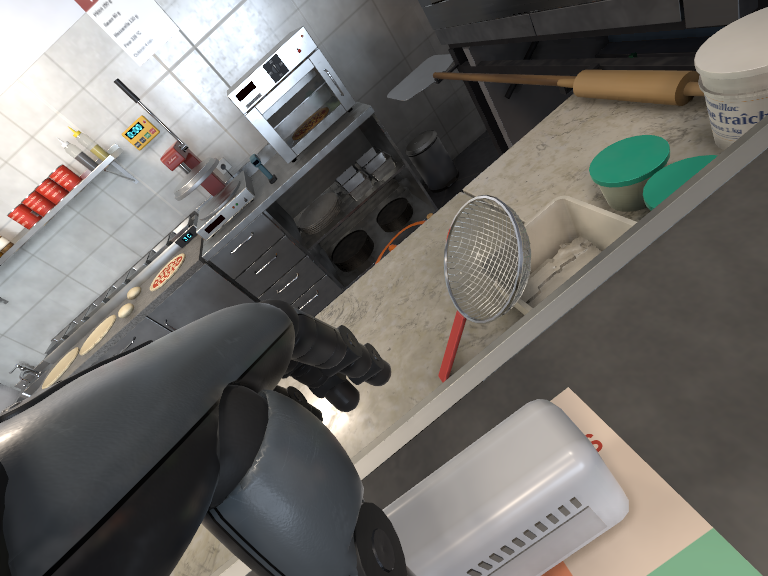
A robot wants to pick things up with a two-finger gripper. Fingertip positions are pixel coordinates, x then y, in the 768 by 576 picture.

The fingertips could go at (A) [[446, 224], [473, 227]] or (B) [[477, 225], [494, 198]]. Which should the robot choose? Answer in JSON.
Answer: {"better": "B", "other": "slips"}

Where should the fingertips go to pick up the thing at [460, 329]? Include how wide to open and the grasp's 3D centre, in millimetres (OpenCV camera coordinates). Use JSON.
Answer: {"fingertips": [[447, 304], [474, 308]], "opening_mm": 50, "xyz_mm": [117, 28, 584]}

